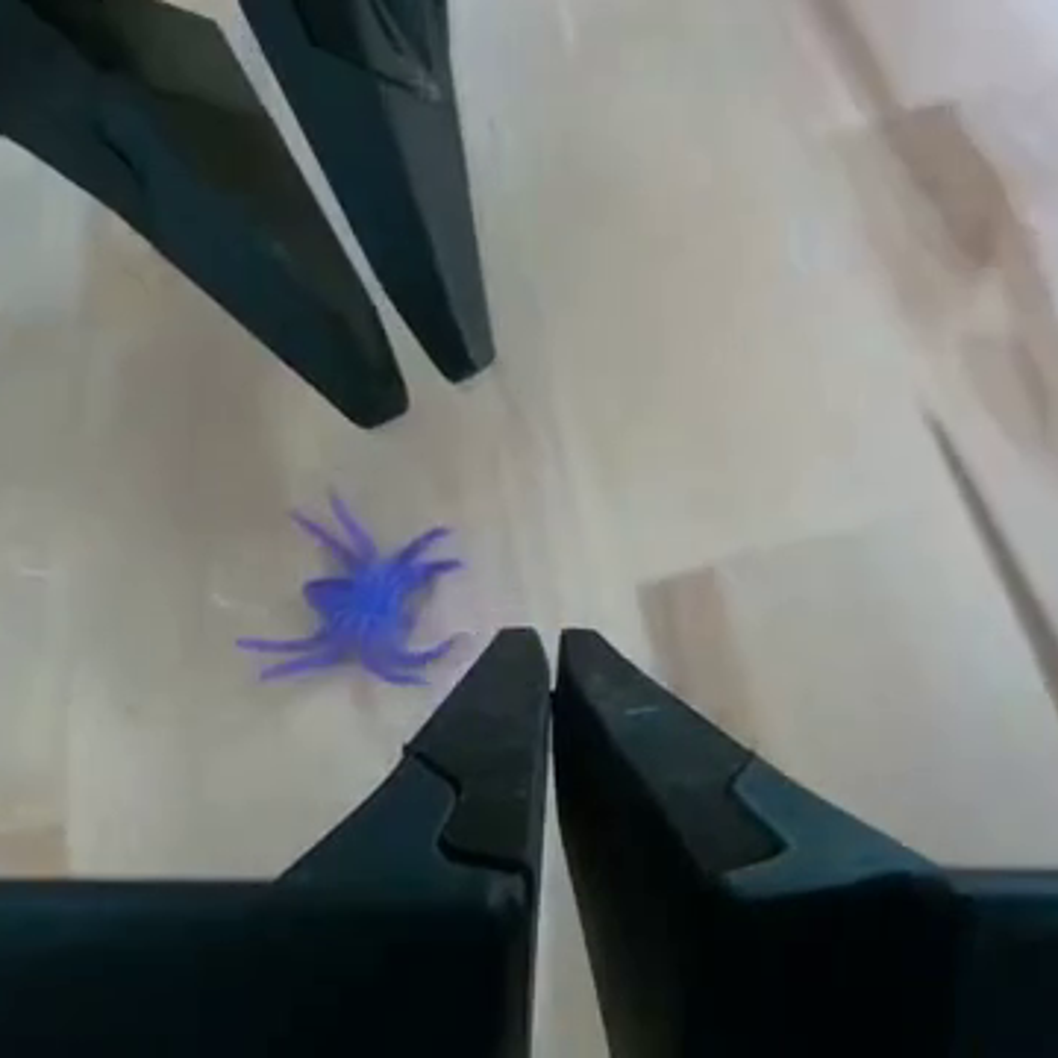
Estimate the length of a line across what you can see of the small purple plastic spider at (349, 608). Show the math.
Real size ≈ 2.2 cm
Edge pixels: (347, 663), (353, 519)
Size in pixels = sqrt((353 - 347)^2 + (663 - 519)^2) = 144 px
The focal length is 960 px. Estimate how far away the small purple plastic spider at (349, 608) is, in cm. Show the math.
Distance from the camera = focal length * real size / size in pixels = 960 * 2.2 / 144 = 14.7 cm
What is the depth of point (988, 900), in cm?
3.6
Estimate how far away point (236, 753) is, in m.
0.14
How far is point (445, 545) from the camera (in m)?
0.14
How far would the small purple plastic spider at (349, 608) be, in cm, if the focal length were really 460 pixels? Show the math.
Distance from the camera = focal length * real size / size in pixels = 460 * 2.2 / 144 = 7.0 cm
